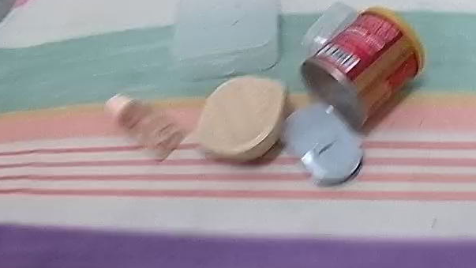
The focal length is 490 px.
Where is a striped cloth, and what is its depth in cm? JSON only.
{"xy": [274, 264], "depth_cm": 28.6}
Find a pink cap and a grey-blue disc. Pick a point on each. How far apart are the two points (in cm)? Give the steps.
Pink cap: pixel (148, 126), depth ~ 35.0 cm
Grey-blue disc: pixel (323, 149), depth ~ 30.4 cm
Difference across the image ~ 12.8 cm
Depth difference = 35.0 - 30.4 = 4.6 cm
Distance = sqrt(difference across the image**2 + depth difference**2) = sqrt(12.8**2 + 4.6**2) = 13.6 cm
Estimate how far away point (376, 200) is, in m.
0.294
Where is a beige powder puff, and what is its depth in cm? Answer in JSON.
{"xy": [244, 118], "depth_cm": 31.6}
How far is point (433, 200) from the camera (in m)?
0.288
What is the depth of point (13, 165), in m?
0.359
